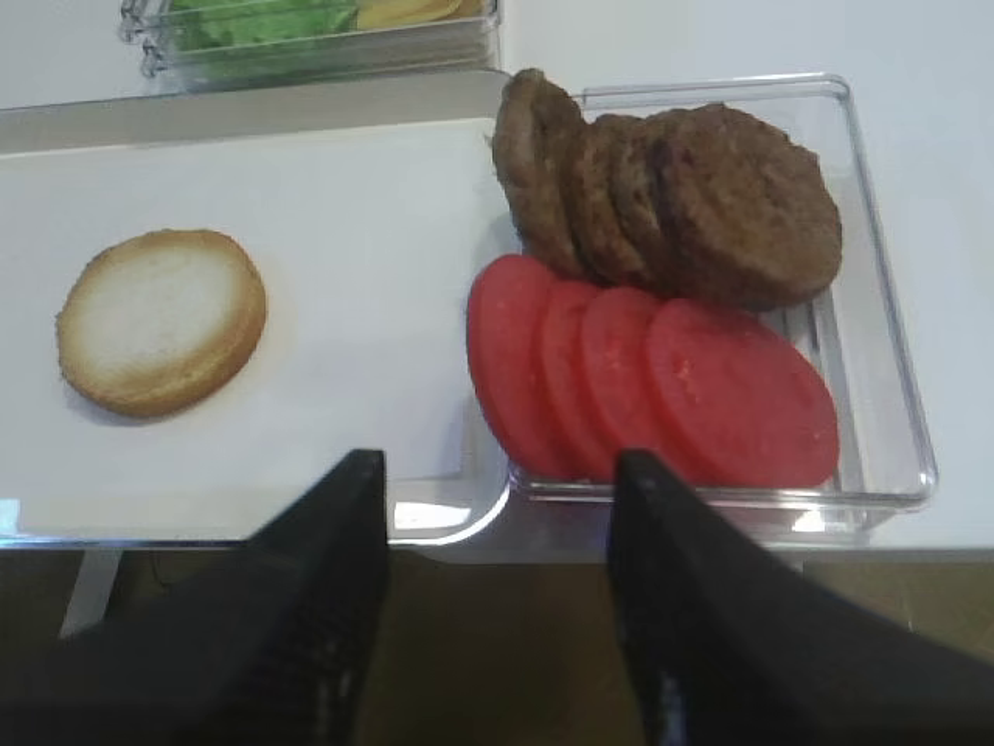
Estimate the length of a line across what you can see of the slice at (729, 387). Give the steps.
Real span ≈ 8.2 cm
Endpoints: (656, 314), (823, 481)
Apparent span = √((823 − 656)² + (481 − 314)²) = 236 px
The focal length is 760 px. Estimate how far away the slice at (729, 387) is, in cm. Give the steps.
Depth = focal length × real span / apparent span = 760 × 8.2 / 236 = 26.4 cm
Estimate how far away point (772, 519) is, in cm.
26.5
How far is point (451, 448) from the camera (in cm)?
31.2
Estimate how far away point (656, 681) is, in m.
0.09
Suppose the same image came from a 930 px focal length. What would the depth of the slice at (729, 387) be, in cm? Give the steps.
Depth = focal length × real span / apparent span = 930 × 8.2 / 236 = 32.3 cm
